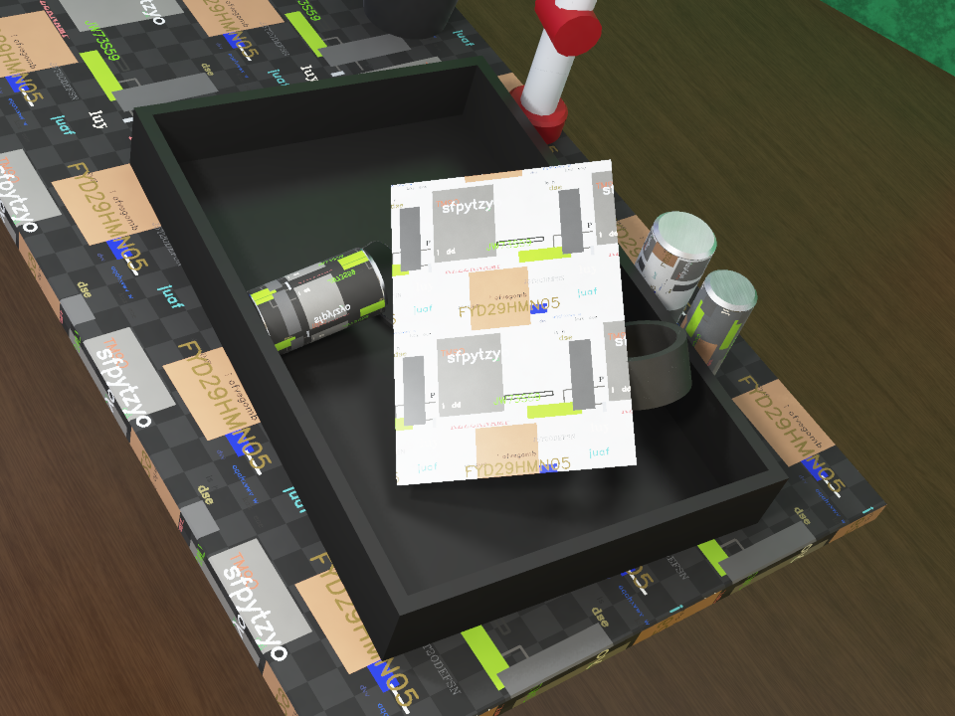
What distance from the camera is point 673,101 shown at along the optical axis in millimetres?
3294

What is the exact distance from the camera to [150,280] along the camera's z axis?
135.3 centimetres

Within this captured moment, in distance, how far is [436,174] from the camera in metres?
1.541

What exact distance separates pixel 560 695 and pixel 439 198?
1136mm

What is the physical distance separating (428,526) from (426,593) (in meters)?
0.133

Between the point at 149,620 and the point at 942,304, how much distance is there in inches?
71.94

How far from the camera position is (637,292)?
1.399 metres

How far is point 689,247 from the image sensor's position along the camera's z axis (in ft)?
4.533

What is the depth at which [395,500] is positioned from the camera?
4.115ft

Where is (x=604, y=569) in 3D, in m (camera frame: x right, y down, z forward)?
(0.111, 0.184, 1.237)

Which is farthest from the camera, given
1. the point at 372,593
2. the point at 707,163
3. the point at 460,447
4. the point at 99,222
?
the point at 707,163

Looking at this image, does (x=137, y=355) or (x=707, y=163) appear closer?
(x=137, y=355)

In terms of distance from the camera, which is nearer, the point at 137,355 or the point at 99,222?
the point at 137,355

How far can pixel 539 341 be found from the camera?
1269 mm

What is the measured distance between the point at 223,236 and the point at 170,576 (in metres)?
0.945

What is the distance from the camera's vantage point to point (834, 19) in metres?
3.687

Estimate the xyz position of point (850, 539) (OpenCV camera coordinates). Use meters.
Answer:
(0.677, 0.330, 2.576)

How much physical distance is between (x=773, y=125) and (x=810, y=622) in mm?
1343

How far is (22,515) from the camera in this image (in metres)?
2.209

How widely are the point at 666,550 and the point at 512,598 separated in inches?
6.66

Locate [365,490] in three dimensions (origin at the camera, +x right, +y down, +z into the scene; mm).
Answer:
(-99, 117, 1254)

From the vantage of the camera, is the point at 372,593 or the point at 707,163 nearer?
the point at 372,593

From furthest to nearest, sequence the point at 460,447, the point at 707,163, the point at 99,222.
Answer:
the point at 707,163 → the point at 99,222 → the point at 460,447
